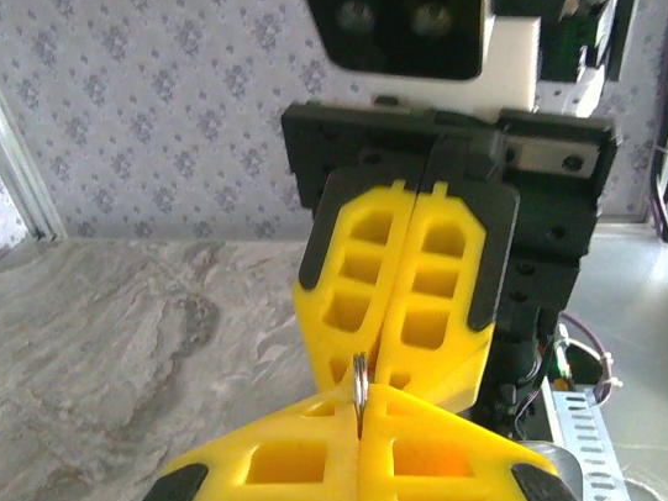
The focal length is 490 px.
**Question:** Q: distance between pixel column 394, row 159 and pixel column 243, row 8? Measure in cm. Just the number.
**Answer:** 60.7

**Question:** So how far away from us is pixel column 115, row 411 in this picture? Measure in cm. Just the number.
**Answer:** 50.8

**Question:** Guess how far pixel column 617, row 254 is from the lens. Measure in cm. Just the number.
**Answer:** 63.6

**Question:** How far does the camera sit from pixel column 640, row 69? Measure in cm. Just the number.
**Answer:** 60.0

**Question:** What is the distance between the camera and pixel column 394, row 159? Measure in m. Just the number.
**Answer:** 0.140

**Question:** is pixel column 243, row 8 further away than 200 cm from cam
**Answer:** No.

